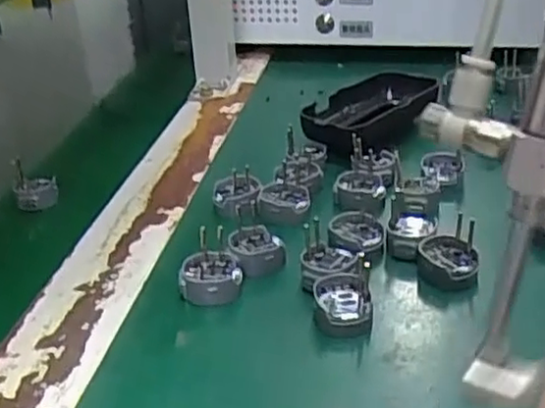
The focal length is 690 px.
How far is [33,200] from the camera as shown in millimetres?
425

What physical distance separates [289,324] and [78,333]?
0.09 metres

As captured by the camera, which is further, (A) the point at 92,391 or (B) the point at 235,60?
(B) the point at 235,60

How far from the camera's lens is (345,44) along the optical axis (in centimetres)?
62.7

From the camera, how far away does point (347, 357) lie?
276 mm

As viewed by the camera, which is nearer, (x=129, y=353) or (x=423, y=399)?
(x=423, y=399)

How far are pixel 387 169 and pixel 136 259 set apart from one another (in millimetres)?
153

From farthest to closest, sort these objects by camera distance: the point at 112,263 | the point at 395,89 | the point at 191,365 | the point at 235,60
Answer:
1. the point at 235,60
2. the point at 395,89
3. the point at 112,263
4. the point at 191,365

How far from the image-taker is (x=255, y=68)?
24.84 inches

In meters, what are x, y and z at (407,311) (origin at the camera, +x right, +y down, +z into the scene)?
(0.061, 0.048, 0.307)

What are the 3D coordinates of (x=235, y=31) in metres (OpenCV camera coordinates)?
(-0.035, -0.162, 0.645)

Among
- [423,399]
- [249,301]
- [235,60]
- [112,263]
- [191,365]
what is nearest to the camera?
[423,399]

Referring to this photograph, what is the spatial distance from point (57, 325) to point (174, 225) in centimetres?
9.6

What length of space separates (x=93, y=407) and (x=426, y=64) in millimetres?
463

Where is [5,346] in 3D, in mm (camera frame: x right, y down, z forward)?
(-114, 61, 295)

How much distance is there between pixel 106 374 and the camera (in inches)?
10.94

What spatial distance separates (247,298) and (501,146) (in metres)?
0.18

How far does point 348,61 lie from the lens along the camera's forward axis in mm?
630

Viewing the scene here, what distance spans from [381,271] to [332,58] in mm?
347

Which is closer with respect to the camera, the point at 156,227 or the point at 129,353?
the point at 129,353

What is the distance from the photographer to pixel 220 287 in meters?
0.31

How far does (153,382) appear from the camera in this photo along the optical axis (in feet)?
0.89

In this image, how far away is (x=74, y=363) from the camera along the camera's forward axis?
284 mm
